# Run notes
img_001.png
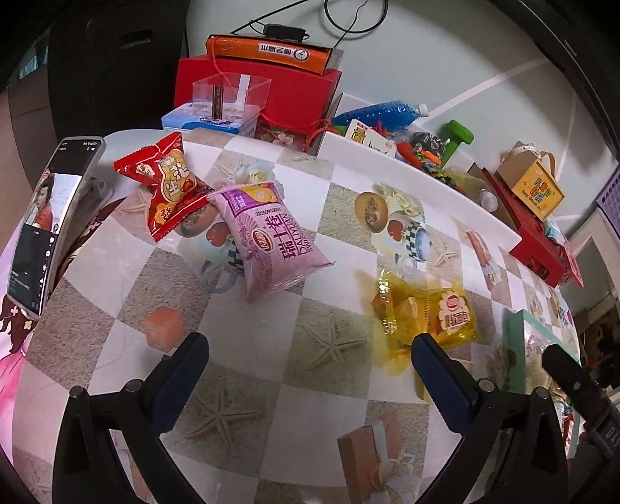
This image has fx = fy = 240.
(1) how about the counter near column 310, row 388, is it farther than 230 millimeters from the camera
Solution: no
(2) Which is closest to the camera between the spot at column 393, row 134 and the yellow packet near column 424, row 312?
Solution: the yellow packet near column 424, row 312
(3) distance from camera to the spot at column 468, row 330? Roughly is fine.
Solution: approx. 161 millimeters
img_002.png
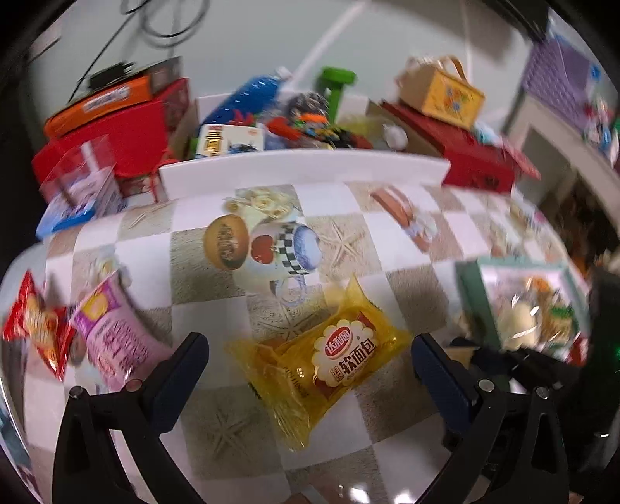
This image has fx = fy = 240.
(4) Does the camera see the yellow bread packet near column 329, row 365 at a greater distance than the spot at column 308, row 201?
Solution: no
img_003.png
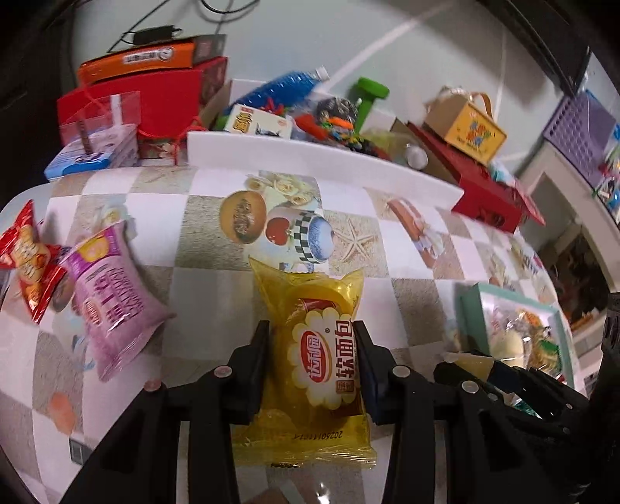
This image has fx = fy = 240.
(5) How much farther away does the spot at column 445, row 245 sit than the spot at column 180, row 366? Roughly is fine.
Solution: approx. 138 millimeters
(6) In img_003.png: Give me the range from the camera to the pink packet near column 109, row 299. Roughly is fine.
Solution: approx. 98 millimeters
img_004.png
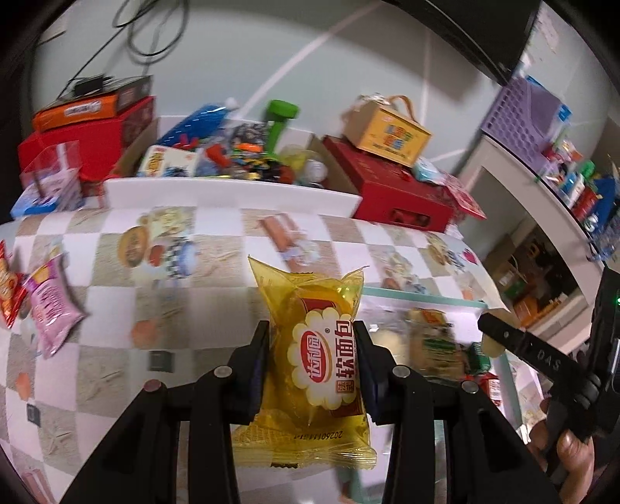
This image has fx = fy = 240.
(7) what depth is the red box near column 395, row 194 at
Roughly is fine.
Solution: approx. 473 millimeters
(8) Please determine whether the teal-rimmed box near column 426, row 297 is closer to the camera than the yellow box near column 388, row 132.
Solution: yes
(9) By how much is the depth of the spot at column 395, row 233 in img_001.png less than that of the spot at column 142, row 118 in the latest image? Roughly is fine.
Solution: 102 millimeters
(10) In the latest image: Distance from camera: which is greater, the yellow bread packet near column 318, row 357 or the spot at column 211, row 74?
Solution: the spot at column 211, row 74
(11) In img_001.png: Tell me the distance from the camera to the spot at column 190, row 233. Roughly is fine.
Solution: approx. 177 millimeters
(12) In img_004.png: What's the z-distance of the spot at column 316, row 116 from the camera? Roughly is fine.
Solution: approx. 530 millimeters
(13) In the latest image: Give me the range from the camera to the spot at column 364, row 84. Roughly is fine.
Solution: approx. 474 millimeters
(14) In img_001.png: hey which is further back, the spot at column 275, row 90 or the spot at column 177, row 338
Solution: the spot at column 275, row 90
